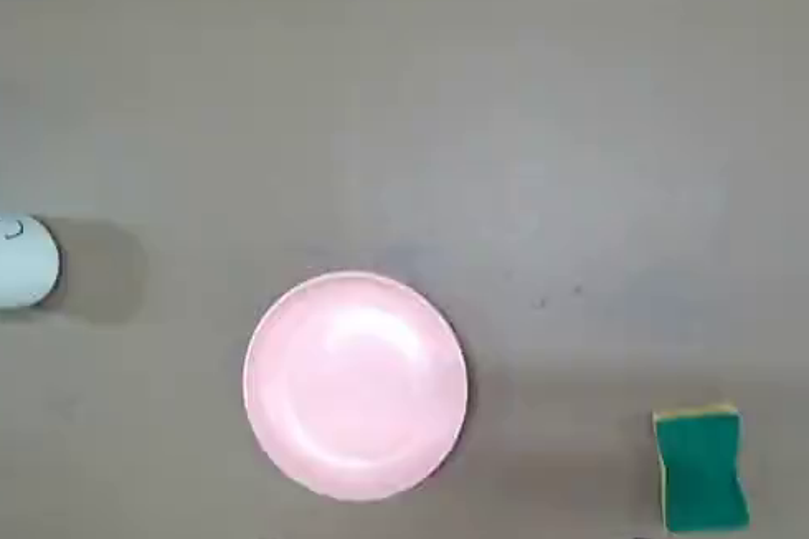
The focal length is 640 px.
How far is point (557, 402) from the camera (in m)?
0.560
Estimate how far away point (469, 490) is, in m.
0.577
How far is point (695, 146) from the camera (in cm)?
52.4
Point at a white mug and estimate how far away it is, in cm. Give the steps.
Pixel: (5, 257)
Opposite edges: (13, 214), (13, 310)
Size in pixels = 310 - 214 = 96 px
Physical size ≈ 8.4 cm
Distance from the camera = focal length · physical size / size in pixels = 640 · 8.4 / 96 = 56.0 cm
